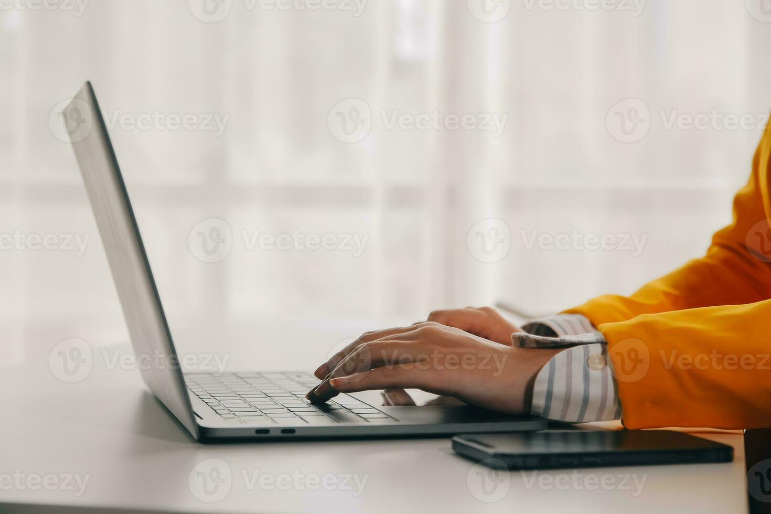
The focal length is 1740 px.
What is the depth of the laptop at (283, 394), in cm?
106.3
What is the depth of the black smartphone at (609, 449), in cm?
99.3
